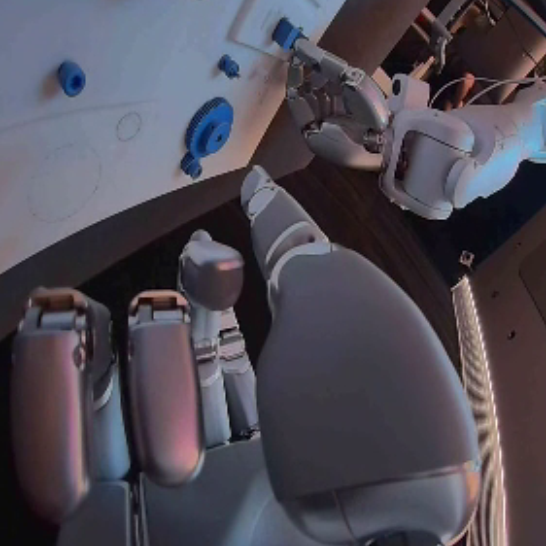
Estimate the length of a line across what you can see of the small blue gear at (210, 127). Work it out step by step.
Physical span ~ 7.3 cm
Opposite edges: (181, 164), (229, 105)
Span in pixels = sqrt((229 - 181)**2 + (164 - 105)**2) = 76 px
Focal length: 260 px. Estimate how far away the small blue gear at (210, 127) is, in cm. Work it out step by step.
Depth = focal length * physical span / span in pixels = 260 * 7.3 / 76 = 25.0 cm
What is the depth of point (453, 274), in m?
2.080
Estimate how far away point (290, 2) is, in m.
0.194
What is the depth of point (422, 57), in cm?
123.8
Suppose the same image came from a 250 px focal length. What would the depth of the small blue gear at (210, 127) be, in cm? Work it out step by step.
Depth = focal length * physical span / span in pixels = 250 * 7.3 / 76 = 24.0 cm
